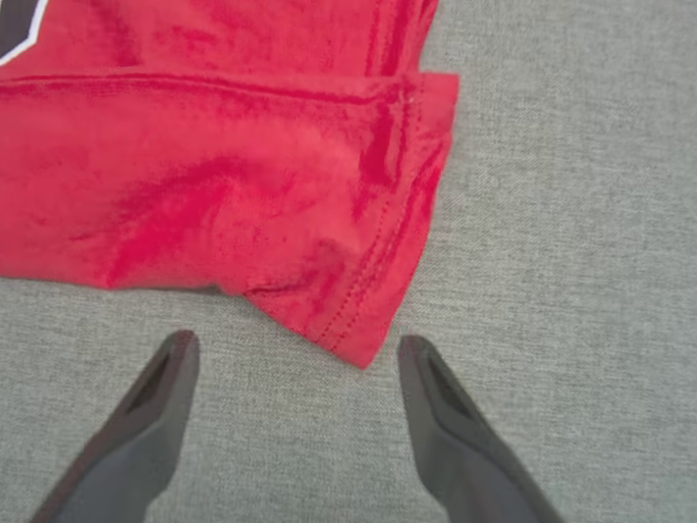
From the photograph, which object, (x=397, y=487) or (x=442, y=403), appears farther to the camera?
(x=397, y=487)

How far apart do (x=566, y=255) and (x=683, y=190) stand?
0.155 ft

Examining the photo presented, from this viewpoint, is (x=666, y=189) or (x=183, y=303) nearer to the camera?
(x=183, y=303)

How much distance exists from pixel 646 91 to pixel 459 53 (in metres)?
0.066

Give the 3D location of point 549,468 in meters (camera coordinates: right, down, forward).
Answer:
(0.062, 0.065, 0.160)

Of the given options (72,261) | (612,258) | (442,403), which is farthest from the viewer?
(612,258)

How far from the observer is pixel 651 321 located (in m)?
0.171

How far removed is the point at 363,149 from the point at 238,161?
0.129 feet

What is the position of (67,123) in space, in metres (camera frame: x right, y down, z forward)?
(-0.092, -0.045, 0.155)

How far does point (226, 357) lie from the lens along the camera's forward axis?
0.518ft

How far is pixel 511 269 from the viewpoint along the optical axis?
0.560 ft

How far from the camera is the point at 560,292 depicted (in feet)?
0.560

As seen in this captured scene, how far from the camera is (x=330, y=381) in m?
0.160

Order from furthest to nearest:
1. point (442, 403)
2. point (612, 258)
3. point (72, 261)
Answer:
point (612, 258)
point (72, 261)
point (442, 403)

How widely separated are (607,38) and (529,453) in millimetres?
148

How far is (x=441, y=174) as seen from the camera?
0.577 ft

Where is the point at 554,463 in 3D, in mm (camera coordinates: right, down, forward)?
(64, 63, 161)

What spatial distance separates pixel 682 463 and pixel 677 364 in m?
0.031

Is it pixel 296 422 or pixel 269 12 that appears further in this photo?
pixel 269 12

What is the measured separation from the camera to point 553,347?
167 mm

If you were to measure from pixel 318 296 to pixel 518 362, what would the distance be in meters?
0.068

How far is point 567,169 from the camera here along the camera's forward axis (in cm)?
18.0

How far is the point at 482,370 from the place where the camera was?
6.44 inches
